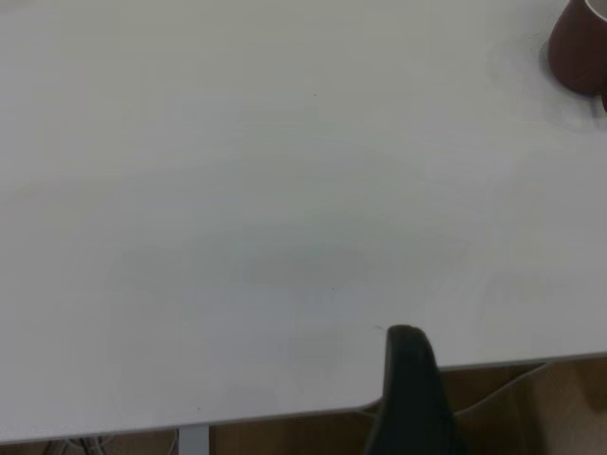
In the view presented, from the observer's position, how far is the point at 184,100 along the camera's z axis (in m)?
0.569

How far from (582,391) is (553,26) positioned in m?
0.973

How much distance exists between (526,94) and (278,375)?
1.175 ft

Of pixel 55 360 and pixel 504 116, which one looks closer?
pixel 55 360

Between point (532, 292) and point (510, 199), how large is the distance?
0.087 metres

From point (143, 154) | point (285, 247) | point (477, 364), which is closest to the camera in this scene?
point (477, 364)

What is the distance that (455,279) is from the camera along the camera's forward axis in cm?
49.1

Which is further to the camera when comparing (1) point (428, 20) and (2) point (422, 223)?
(1) point (428, 20)

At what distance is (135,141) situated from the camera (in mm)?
550

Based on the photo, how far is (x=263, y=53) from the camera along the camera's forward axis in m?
0.592

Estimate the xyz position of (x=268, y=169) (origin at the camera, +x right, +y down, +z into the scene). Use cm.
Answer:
(-3.8, -6.1, 53.7)

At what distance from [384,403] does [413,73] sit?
1.722 ft

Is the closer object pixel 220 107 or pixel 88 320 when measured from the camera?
pixel 88 320

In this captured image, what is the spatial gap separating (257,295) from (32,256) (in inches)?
7.77

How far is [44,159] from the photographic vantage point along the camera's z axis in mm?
543

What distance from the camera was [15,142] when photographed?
0.551 meters

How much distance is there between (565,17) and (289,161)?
282 millimetres

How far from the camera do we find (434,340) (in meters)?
0.470

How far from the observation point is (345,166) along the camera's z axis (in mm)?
537

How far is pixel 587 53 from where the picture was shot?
1.705 feet

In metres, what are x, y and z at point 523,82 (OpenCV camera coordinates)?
(0.208, -0.149, 0.573)

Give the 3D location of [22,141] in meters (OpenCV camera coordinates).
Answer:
(-0.270, -0.087, 0.552)

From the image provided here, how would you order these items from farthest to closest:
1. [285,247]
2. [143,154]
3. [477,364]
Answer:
1. [143,154]
2. [285,247]
3. [477,364]
